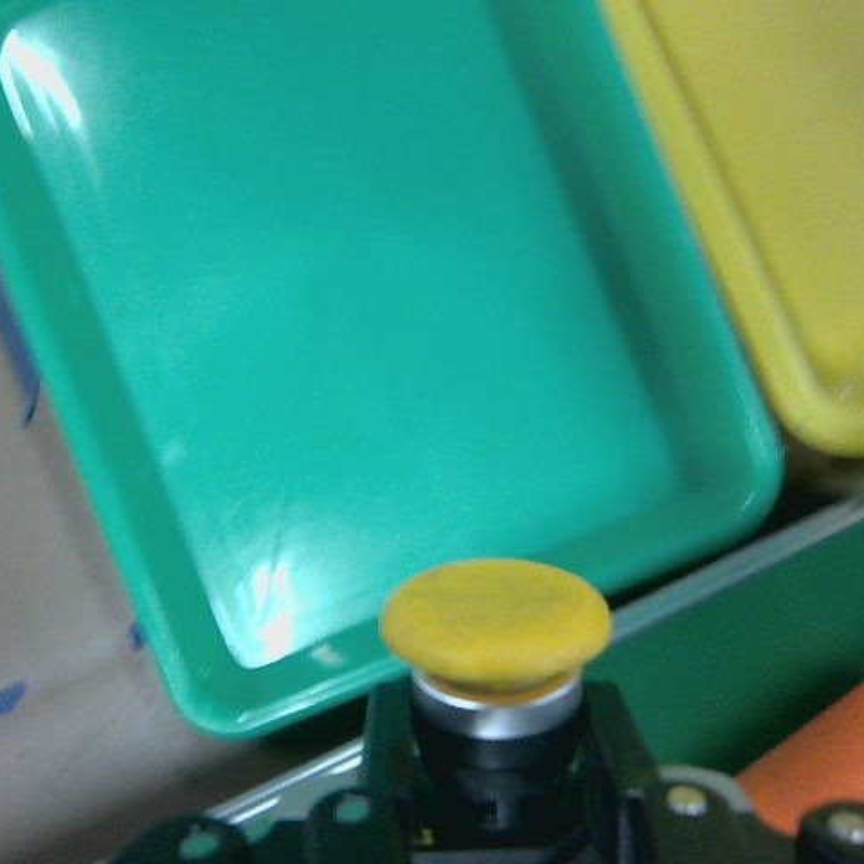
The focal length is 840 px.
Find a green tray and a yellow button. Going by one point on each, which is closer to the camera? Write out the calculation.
Green tray: at (362, 296), depth: about 34.6 cm
Yellow button: at (494, 625), depth: about 13.5 cm
Compare the depths: 13.5 < 34.6
Closer: yellow button
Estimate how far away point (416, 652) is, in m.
0.13
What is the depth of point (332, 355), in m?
0.35
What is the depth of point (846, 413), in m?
0.31
